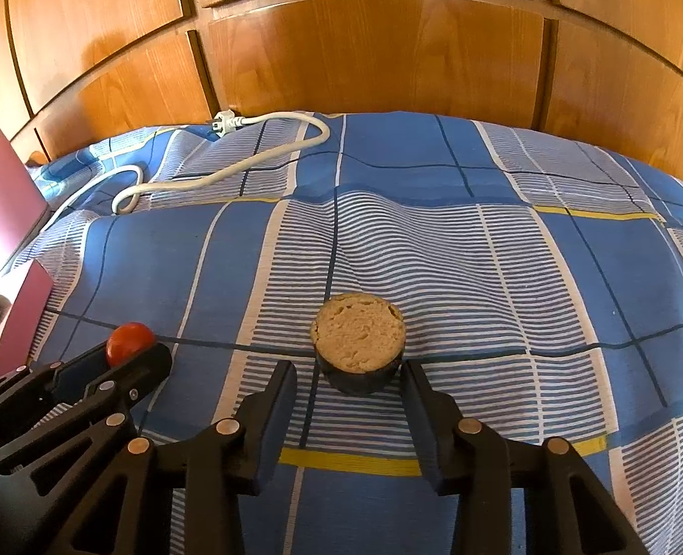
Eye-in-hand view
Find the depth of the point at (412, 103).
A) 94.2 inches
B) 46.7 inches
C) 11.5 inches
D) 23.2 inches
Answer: C
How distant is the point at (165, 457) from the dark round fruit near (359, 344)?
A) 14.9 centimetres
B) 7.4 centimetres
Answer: B
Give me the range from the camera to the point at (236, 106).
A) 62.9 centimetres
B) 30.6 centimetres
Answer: B
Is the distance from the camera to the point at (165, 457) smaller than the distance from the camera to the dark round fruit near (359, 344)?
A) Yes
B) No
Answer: A
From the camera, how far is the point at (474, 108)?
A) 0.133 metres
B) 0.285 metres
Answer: B
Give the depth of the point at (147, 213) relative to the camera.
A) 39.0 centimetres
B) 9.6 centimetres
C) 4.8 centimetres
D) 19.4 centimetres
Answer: D
